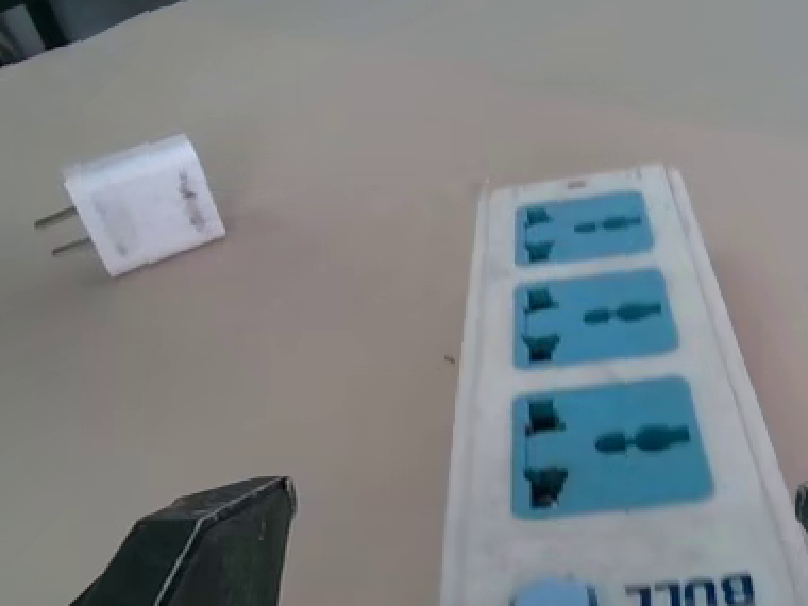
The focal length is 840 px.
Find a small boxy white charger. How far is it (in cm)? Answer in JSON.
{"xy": [141, 198], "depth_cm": 28.5}
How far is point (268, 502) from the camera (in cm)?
9.5
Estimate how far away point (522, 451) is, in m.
0.153
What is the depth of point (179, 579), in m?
0.070
